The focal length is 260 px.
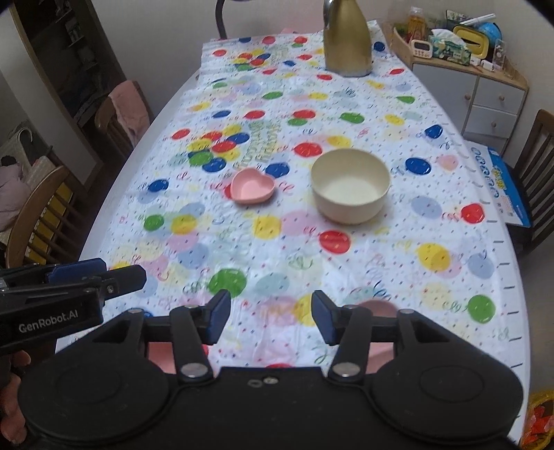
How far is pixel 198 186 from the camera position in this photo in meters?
0.441

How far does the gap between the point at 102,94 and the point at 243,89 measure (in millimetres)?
2825

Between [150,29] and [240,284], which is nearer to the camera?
[240,284]

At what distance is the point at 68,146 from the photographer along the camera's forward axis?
1520 millimetres

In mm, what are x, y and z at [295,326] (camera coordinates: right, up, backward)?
(27, -105, -285)

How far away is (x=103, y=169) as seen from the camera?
6.118 ft

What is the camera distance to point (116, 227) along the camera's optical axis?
42.5 cm

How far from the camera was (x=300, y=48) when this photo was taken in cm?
70.3

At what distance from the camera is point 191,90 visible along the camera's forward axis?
66.5cm

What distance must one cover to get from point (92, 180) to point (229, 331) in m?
2.186

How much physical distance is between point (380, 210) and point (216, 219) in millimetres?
245

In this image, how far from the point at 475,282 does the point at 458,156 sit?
24.2 cm

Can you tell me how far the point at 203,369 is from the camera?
5.5 cm

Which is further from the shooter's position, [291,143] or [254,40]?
[254,40]

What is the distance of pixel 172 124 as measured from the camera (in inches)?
23.43

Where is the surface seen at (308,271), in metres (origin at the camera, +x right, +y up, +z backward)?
(0.045, -0.046, -0.319)

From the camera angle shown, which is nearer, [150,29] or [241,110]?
[241,110]
